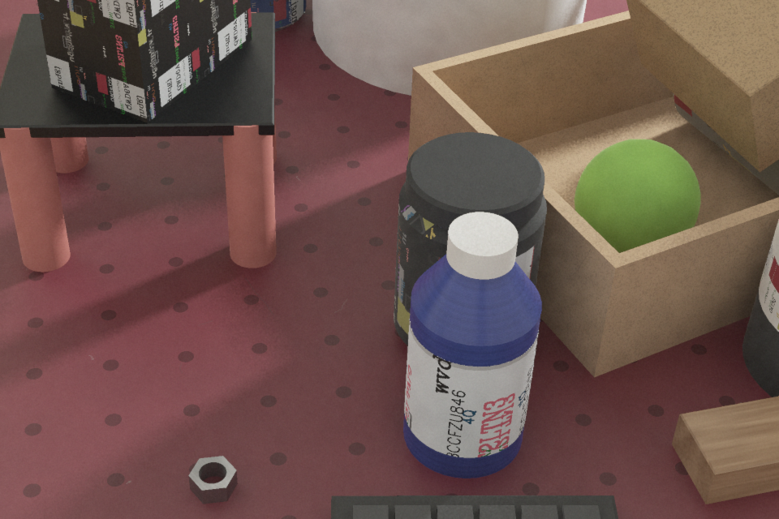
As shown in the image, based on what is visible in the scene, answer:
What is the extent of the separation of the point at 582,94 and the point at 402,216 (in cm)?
24.1

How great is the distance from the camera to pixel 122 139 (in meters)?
0.81

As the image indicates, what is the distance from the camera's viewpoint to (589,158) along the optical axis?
0.80m

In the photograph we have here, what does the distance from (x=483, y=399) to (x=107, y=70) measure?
0.25 meters

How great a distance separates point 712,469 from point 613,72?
318mm

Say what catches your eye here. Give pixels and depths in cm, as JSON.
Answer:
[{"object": "nut", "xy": [211, 470], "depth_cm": 60.0}]

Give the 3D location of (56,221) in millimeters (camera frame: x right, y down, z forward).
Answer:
(-182, -21, 695)

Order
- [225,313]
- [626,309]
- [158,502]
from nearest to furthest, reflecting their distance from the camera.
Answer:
[158,502], [626,309], [225,313]

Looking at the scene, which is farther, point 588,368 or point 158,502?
point 588,368

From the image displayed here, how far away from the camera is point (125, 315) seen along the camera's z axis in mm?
685

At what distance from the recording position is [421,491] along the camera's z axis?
600 mm

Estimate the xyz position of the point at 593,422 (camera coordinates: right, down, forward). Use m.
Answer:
(0.102, 0.082, 0.637)

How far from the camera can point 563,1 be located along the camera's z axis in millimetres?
840

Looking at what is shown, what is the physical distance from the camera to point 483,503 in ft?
1.90

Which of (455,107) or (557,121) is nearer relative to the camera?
(455,107)

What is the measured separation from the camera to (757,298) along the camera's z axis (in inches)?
25.85

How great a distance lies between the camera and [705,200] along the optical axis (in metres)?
0.77

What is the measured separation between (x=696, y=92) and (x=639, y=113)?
0.12 m
